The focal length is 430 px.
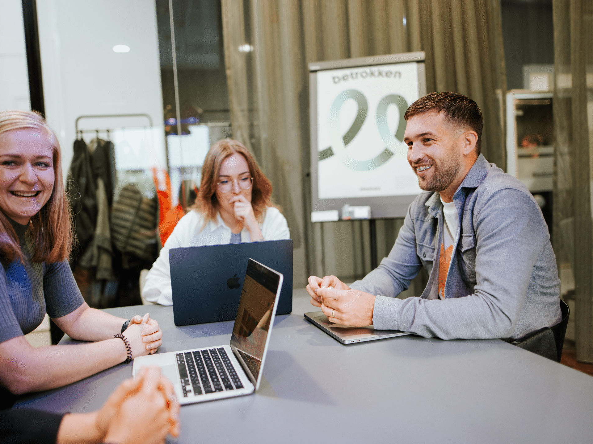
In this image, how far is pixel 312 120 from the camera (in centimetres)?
271

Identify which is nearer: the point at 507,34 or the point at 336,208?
the point at 336,208

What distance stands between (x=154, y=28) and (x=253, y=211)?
187 cm

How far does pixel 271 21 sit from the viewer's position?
2.90 meters

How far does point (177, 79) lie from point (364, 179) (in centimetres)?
161

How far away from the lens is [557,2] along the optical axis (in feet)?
8.04

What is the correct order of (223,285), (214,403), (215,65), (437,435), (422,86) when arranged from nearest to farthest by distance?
(437,435)
(214,403)
(223,285)
(422,86)
(215,65)

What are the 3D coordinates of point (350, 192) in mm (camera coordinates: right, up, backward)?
(338, 184, -2704)

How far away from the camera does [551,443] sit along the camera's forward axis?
2.18 feet

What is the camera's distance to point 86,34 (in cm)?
316

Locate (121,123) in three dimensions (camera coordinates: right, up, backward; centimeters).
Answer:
(-132, 75, -324)

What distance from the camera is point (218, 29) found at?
3172 millimetres

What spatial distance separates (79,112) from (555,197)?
3.31 meters

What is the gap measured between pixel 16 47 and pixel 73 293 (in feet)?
8.58

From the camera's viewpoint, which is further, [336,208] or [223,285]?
[336,208]

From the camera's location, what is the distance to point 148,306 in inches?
64.8

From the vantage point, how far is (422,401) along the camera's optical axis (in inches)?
31.8

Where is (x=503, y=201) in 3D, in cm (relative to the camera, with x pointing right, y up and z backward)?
(61, 6, -127)

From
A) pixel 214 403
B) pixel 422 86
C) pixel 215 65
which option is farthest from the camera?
pixel 215 65

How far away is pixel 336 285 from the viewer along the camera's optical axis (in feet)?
4.38

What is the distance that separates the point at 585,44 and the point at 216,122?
233 cm

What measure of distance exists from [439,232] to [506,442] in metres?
0.96

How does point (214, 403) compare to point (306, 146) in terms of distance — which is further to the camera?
point (306, 146)
